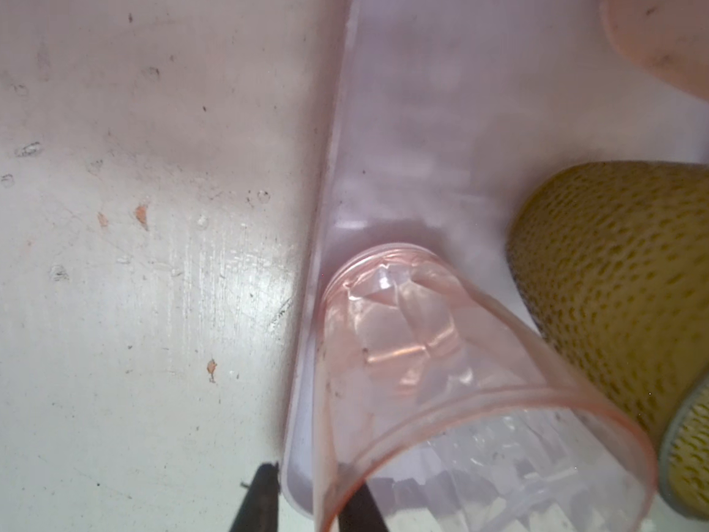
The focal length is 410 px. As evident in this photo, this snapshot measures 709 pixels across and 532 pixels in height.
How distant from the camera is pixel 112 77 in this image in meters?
0.104

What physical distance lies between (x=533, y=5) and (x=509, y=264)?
7.5cm

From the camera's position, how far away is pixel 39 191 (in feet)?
0.368

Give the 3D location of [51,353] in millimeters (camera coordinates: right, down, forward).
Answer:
(-110, 30, 136)

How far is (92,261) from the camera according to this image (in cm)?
12.5

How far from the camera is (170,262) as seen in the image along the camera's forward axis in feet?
0.431

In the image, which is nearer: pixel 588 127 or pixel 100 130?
pixel 100 130

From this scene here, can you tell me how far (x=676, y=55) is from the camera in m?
0.106

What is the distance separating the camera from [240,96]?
0.375 ft

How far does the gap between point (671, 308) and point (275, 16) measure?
0.110 m

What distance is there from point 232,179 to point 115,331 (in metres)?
0.068

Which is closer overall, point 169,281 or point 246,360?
point 169,281

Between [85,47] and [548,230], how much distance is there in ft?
0.452

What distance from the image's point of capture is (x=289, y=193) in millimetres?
130

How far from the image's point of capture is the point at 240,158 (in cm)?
12.2

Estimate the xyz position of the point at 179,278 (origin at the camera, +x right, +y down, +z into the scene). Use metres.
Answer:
(-0.061, 0.004, 0.135)

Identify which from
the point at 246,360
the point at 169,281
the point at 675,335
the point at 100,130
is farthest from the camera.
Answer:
the point at 246,360

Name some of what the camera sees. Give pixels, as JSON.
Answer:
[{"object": "small pink glass", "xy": [448, 406]}, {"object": "olive dimpled glass", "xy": [670, 311]}]
